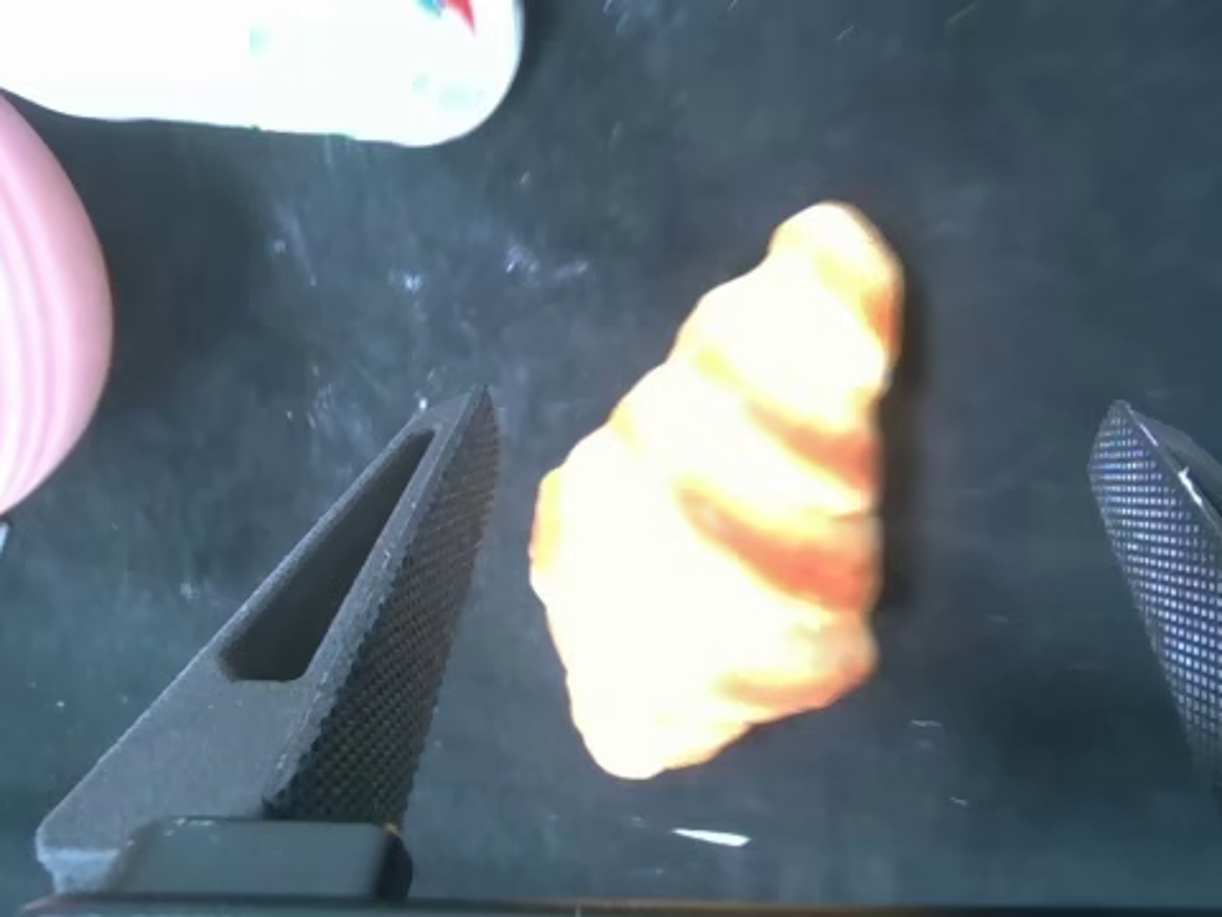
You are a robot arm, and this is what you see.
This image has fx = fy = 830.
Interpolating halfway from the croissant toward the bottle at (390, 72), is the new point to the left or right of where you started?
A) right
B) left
B)
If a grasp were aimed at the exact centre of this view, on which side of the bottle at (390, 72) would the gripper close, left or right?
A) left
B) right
B)
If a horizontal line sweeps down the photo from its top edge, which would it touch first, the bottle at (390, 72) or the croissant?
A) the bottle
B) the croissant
A)
